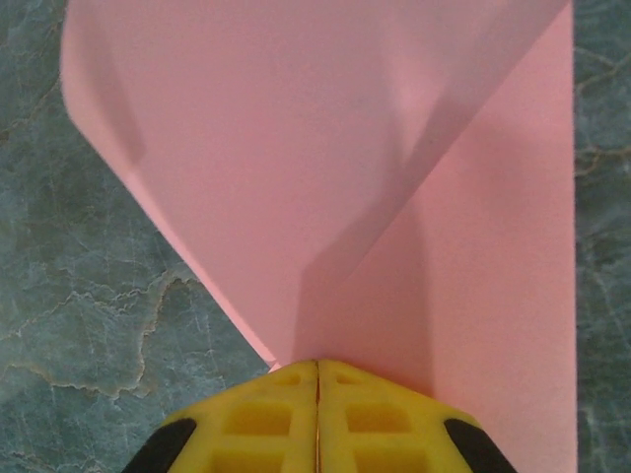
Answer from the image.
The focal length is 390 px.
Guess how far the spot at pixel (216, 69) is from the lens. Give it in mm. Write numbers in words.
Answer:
One hundred five millimetres
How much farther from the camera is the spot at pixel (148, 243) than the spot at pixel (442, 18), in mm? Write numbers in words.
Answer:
Fifty millimetres
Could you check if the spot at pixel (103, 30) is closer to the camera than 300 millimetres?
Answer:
Yes
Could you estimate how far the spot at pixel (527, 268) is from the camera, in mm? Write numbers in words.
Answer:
Seventy-four millimetres
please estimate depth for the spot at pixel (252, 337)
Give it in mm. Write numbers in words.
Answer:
One hundred seven millimetres
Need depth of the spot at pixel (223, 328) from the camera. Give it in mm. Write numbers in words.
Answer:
One hundred thirteen millimetres
